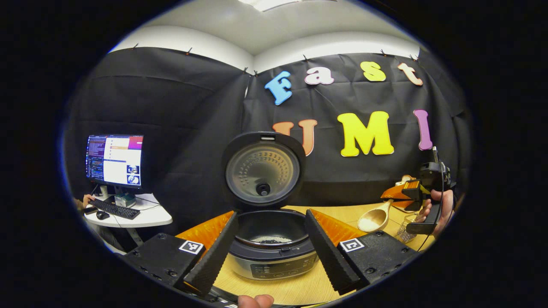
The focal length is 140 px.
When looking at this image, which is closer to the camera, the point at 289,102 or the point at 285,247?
the point at 285,247

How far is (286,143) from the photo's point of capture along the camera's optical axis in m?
0.303

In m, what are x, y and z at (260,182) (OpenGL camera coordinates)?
(-0.033, -0.083, -0.351)

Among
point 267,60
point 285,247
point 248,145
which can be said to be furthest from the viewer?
point 267,60

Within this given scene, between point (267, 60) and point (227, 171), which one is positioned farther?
point (267, 60)

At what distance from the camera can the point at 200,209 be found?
2.603 ft

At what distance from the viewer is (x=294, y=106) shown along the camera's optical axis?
88.7 cm

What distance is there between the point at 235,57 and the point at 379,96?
1771 millimetres

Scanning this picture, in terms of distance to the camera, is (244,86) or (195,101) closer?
(195,101)

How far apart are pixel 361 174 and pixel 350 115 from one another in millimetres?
389

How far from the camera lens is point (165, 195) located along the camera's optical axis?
25.58 inches

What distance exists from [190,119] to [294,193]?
2.727 ft

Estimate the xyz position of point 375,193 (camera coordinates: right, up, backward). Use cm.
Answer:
(60.1, -25.2, -59.7)

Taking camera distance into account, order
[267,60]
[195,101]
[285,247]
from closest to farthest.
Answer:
[285,247], [195,101], [267,60]

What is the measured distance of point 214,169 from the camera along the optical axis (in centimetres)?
89.4

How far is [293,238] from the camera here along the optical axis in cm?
31.5

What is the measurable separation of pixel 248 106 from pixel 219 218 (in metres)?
1.081

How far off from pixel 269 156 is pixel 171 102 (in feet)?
2.656

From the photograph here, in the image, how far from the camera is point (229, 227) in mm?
107

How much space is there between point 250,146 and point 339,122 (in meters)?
0.636

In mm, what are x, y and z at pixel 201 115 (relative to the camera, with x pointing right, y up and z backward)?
(-497, 318, -827)

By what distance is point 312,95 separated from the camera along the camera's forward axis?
0.822 m

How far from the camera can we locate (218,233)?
3.58 inches
